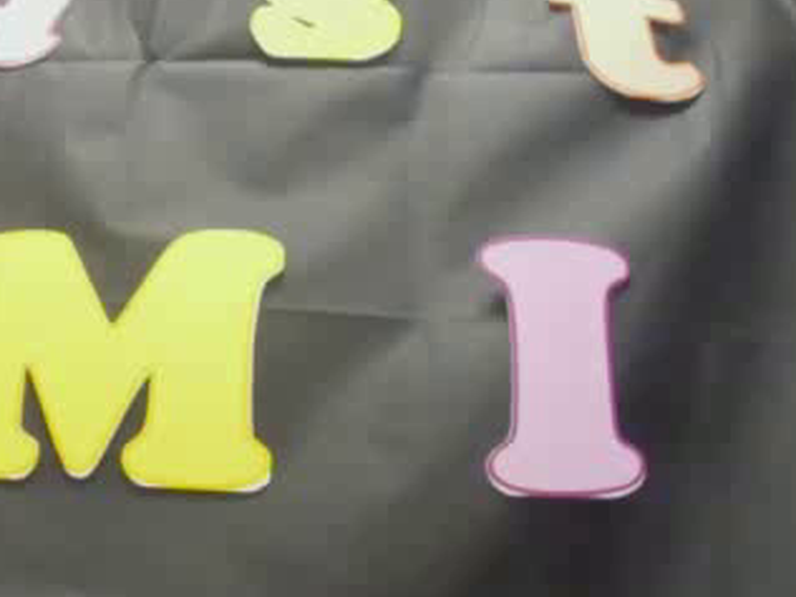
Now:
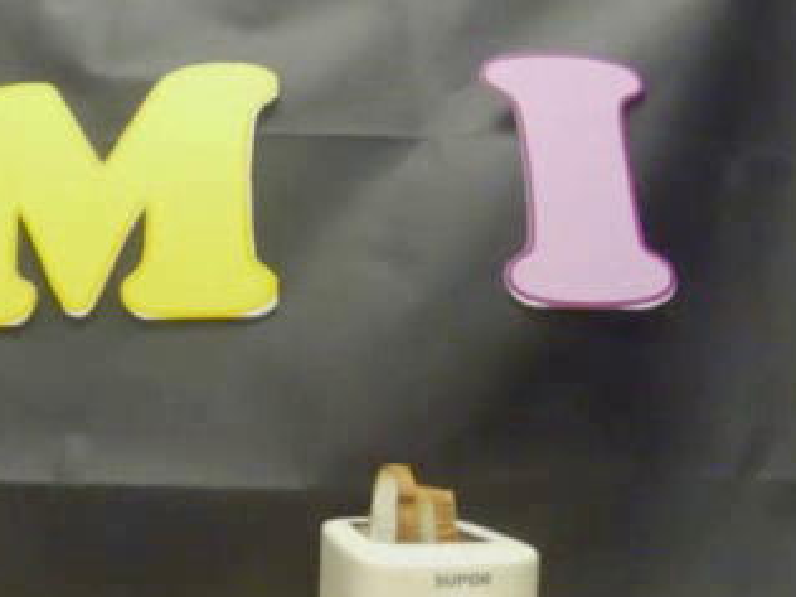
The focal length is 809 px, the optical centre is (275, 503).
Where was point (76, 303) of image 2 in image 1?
[77, 463]
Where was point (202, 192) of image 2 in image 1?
[205, 364]
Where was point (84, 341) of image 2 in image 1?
[83, 501]
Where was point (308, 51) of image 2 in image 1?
[315, 221]
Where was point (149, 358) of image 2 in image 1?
[145, 524]
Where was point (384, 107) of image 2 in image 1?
[383, 284]
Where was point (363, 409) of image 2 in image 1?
[346, 586]
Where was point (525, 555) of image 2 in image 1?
out of view
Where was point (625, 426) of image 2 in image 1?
out of view
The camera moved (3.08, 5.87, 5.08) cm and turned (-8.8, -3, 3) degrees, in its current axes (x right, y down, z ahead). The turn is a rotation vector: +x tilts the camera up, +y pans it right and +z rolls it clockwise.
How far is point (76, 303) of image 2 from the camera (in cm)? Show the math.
Same point in image 1: (77, 463)
Lens distortion: too large to triangulate
Depth ≈ 75.9 cm
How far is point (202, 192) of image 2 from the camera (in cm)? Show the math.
Same point in image 1: (205, 364)
Lens distortion: too large to triangulate
Depth ≈ 74.6 cm
